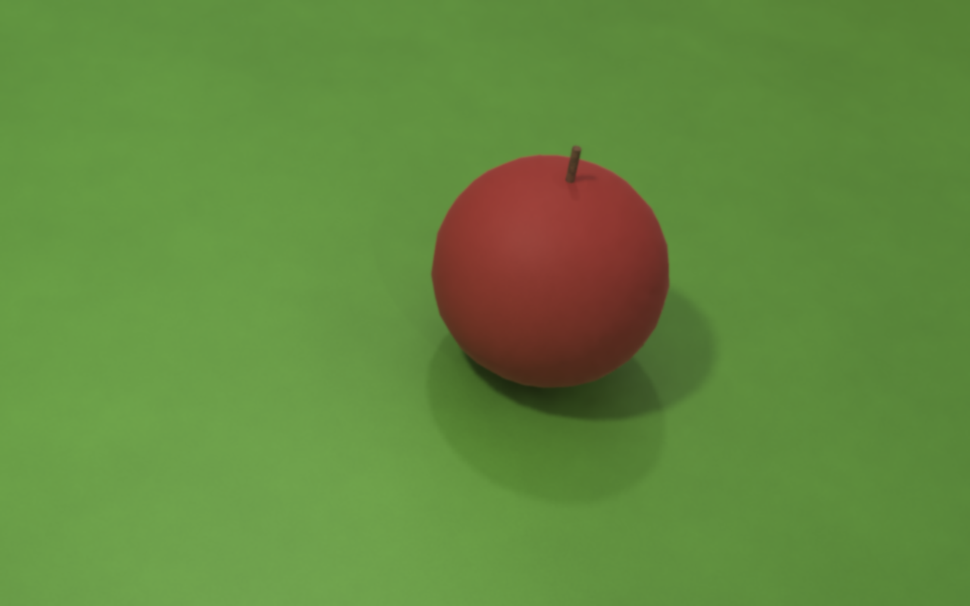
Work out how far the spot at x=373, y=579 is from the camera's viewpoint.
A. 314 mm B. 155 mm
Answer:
A. 314 mm
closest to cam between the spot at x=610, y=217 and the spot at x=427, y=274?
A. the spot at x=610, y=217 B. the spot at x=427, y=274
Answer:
A. the spot at x=610, y=217
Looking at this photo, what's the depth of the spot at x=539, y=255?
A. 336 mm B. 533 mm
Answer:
A. 336 mm
